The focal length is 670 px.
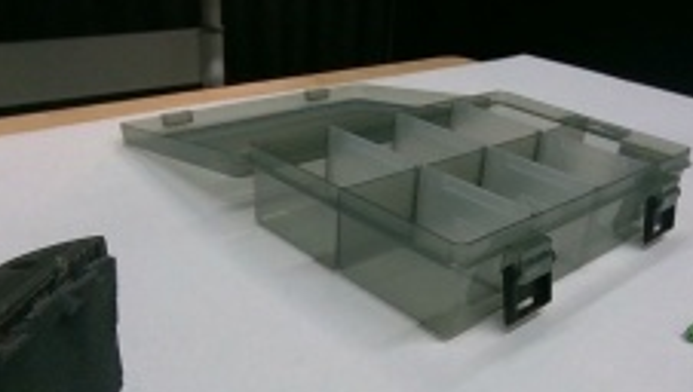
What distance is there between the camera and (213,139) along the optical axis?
1.398 ft

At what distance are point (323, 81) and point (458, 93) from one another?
0.506 feet

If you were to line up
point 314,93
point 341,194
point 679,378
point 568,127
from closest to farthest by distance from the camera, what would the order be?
point 679,378, point 341,194, point 568,127, point 314,93

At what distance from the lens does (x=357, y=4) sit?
2.46m

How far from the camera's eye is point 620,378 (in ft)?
0.76

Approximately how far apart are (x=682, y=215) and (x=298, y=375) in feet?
0.84

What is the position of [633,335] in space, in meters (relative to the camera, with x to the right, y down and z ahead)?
(0.115, 0.056, 0.258)

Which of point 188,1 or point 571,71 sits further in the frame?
point 188,1

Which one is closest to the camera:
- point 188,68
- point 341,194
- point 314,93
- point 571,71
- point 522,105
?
point 341,194

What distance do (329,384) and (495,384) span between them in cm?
5.8

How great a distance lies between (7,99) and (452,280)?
5.601 ft

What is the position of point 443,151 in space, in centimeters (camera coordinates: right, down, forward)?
(5.1, -2.3, 35.2)

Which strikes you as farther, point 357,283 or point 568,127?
point 568,127

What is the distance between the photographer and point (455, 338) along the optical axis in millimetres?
251

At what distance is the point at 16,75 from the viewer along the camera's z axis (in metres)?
1.69

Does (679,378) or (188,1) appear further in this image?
(188,1)

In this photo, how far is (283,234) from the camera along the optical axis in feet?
1.03

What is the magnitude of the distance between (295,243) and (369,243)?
52 millimetres

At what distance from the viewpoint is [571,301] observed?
0.28 meters

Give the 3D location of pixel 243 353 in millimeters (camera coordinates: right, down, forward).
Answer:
(-36, 56, 236)

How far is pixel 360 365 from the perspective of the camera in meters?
0.23

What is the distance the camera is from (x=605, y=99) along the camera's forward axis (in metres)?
0.59
